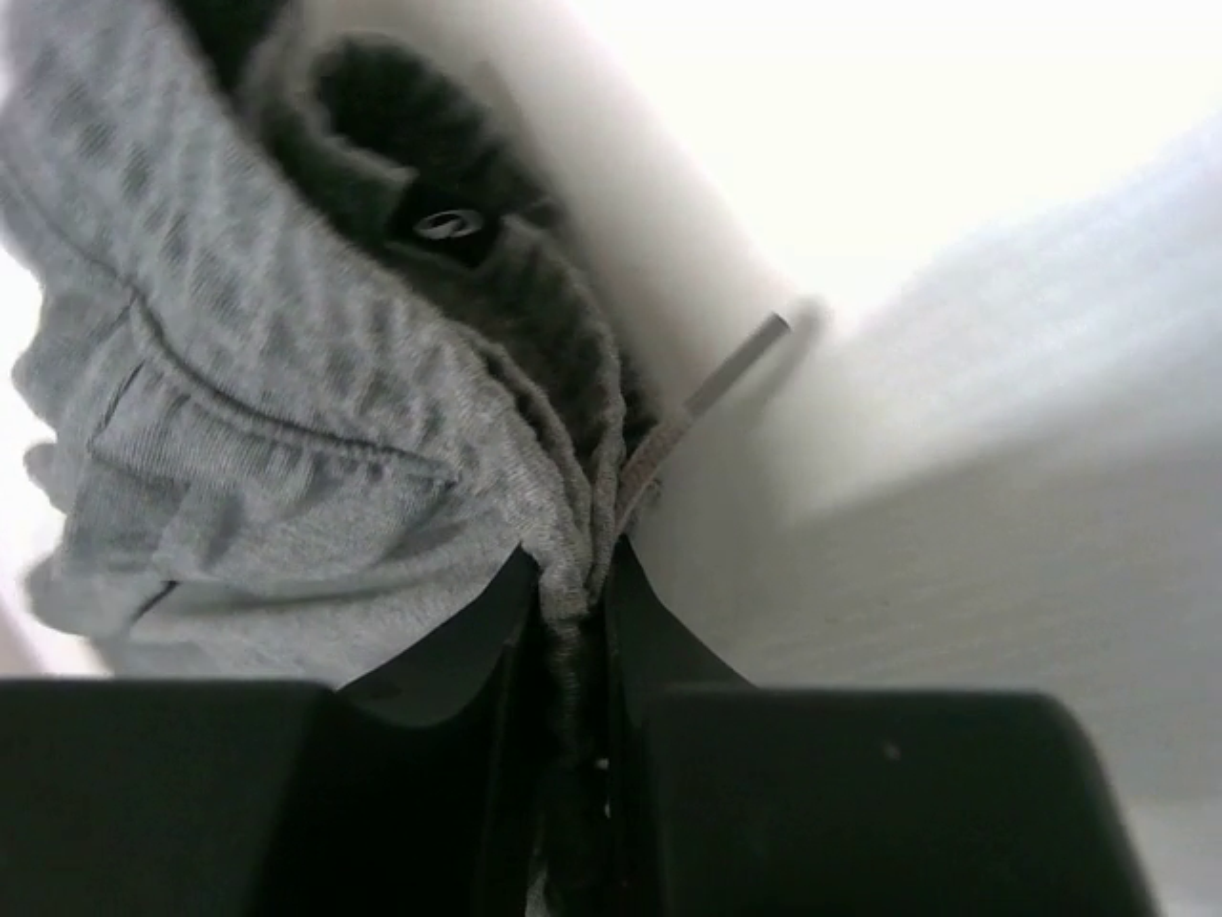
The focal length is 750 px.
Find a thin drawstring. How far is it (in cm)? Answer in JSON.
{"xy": [642, 469], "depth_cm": 14.0}
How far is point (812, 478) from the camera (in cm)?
13.6
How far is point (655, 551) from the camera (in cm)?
16.4
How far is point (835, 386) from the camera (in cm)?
12.7
